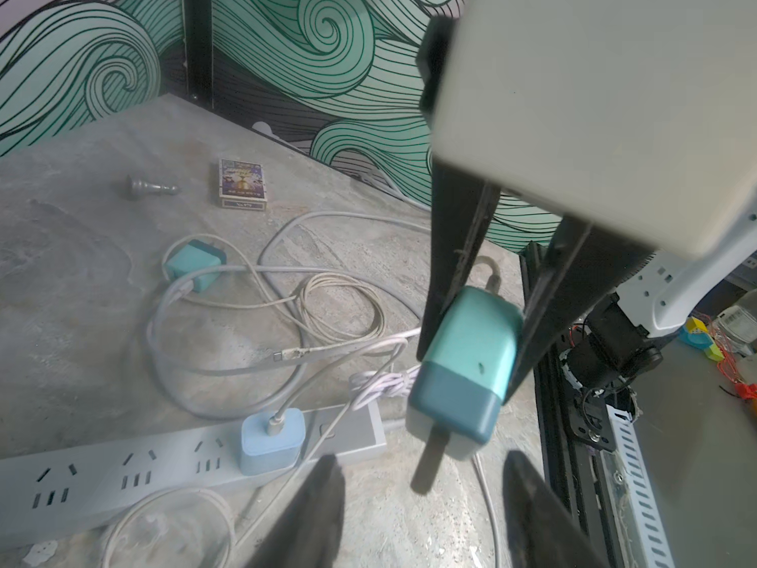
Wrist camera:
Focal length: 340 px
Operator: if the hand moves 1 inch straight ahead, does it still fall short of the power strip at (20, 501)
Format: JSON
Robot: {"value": true}
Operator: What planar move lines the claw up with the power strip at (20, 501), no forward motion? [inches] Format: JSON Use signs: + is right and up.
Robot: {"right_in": -10.0, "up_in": -5.1}
